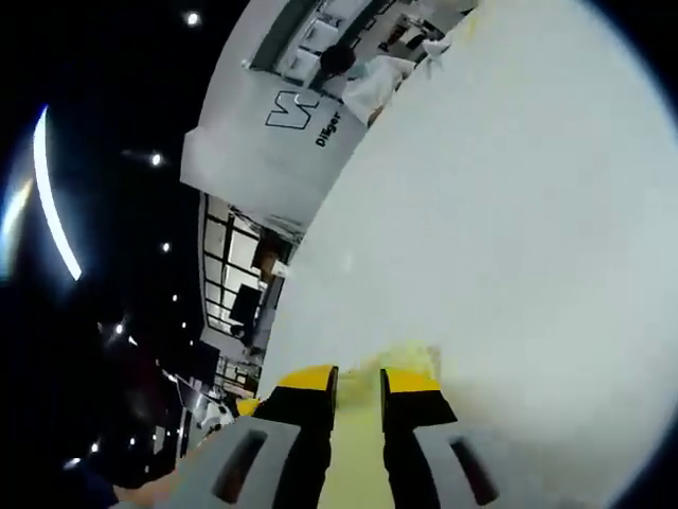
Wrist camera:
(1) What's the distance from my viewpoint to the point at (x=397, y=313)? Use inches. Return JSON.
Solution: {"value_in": 7.2}
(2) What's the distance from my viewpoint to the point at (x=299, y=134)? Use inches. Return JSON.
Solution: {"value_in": 84.0}
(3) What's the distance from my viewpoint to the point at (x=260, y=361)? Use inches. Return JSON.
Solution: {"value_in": 120.6}
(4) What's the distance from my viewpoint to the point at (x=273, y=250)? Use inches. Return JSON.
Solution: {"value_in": 108.6}
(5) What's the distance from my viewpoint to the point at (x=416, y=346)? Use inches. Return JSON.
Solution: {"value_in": 5.7}
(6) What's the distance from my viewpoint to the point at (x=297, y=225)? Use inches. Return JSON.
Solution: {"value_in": 108.5}
